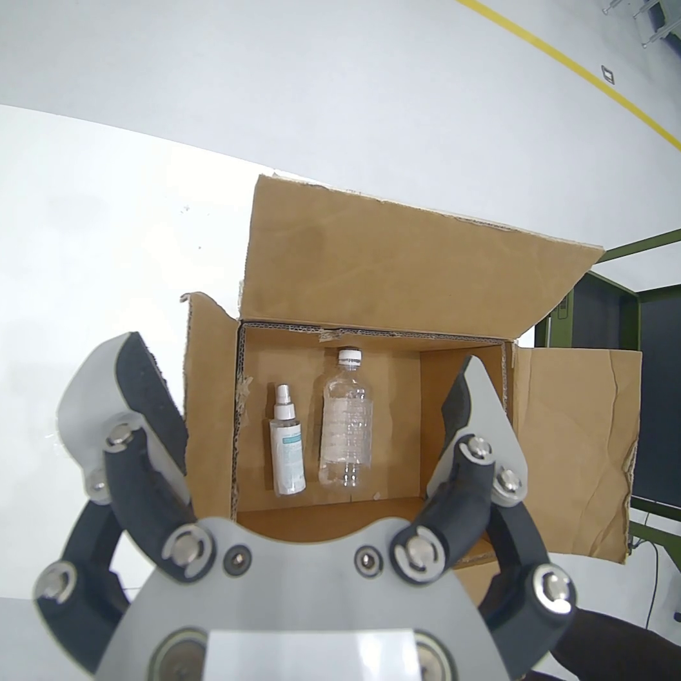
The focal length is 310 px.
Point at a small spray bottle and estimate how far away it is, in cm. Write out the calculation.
Position in the image: (286, 431)
Edge pixels: (281, 383), (290, 494)
Size in pixels = sqrt((290 - 281)^2 + (494 - 383)^2) = 111 px
Real size: about 13.6 cm
Depth = focal length * real size / size in pixels = 310 * 13.6 / 111 = 38.0 cm
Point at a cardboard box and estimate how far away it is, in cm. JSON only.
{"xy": [424, 289], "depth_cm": 25.5}
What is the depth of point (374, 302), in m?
0.260
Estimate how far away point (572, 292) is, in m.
0.828
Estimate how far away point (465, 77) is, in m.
1.394
